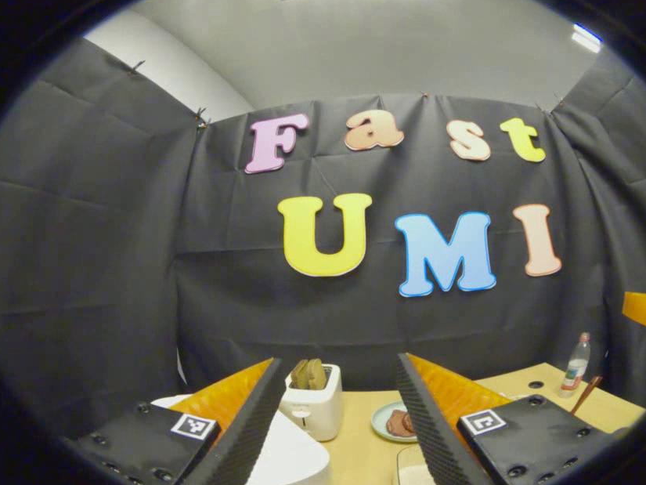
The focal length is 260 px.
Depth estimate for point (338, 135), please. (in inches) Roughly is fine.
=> Approximately 38 inches.
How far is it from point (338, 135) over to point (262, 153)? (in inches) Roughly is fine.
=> Approximately 14 inches.
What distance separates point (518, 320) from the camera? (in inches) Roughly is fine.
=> Approximately 24 inches.
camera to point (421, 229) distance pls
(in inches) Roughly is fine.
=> Approximately 31 inches.
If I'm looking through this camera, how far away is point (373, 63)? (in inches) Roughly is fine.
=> Approximately 73 inches.
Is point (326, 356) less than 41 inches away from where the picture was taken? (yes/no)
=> Yes.
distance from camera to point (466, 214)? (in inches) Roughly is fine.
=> Approximately 30 inches.
